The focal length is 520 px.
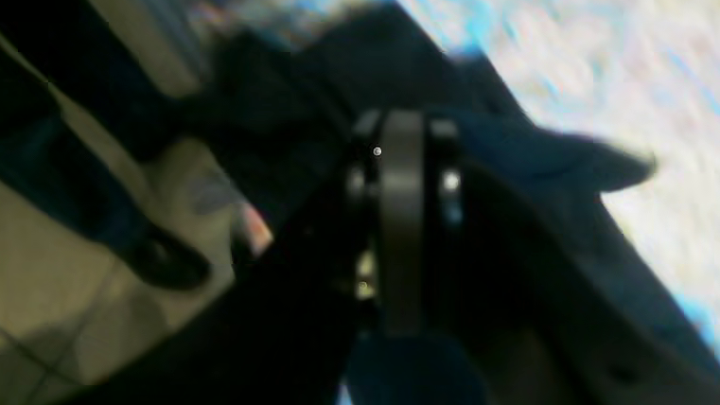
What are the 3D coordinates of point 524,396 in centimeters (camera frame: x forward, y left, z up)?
(7.0, -2.3, -2.7)

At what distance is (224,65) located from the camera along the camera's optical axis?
1.223 ft

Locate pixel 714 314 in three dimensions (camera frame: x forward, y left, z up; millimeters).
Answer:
(247, -180, -57)

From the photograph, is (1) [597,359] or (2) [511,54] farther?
(2) [511,54]

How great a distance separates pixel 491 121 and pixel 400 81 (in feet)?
0.217

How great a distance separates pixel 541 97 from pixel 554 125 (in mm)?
22

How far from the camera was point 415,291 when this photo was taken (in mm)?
94

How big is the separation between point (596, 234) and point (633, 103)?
0.095 meters

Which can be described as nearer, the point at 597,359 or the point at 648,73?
the point at 597,359

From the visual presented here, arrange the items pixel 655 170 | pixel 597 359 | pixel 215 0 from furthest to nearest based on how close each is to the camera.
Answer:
pixel 215 0 → pixel 655 170 → pixel 597 359

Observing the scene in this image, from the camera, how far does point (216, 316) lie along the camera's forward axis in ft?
0.225

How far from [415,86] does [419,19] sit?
0.217ft

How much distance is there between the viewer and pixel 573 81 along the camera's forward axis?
323mm

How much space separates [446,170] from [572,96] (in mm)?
260

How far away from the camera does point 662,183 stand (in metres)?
0.282

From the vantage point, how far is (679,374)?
5.5 centimetres

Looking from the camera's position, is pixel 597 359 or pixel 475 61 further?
pixel 475 61

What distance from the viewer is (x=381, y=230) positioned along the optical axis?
93 mm

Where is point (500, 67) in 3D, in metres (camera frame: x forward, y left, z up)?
(0.337, -0.095, 0.091)

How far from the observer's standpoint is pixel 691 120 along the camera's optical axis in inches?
11.63

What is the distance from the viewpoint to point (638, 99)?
309 mm

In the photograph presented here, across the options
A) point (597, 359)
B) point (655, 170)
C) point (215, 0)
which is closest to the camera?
point (597, 359)

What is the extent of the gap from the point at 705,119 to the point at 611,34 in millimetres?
85
